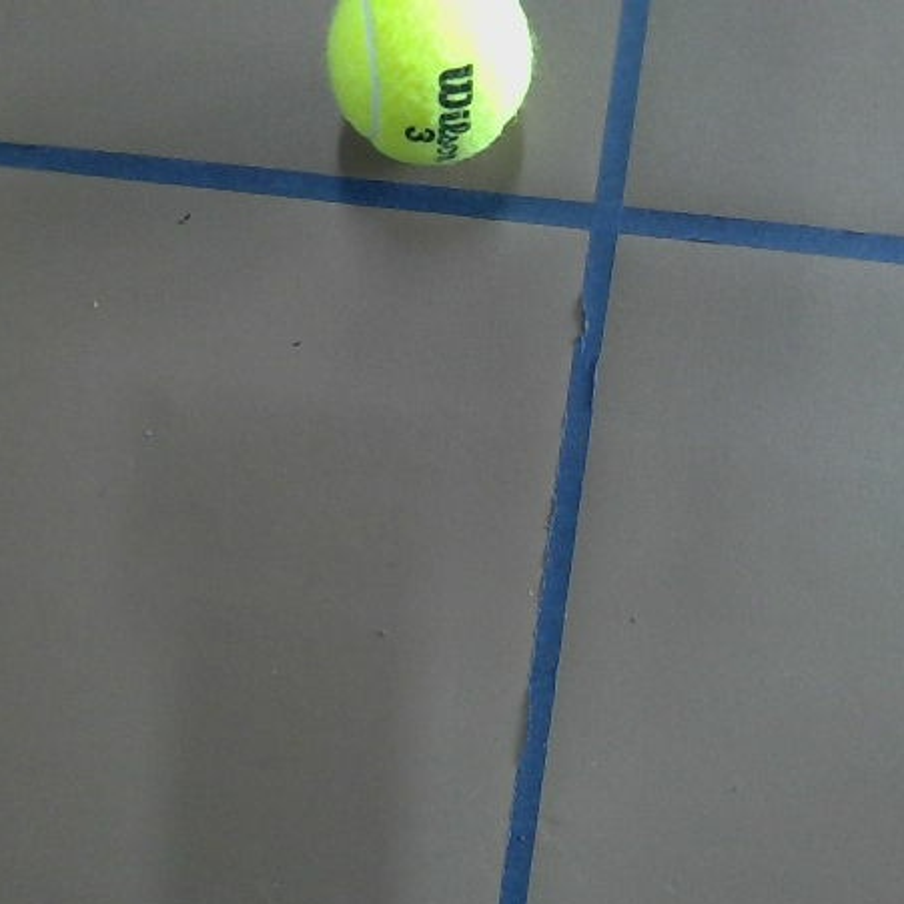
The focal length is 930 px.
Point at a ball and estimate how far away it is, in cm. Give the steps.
Pixel: (427, 75)
Edge pixels: (331, 82), (530, 82)
Span in pixels = 530 − 331 = 199 px
Physical span ≈ 6.6 cm
Depth = focal length × physical span / span in pixels = 930 × 6.6 / 199 = 30.8 cm
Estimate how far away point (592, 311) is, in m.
0.35
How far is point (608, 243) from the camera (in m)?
0.35
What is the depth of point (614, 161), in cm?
34.5
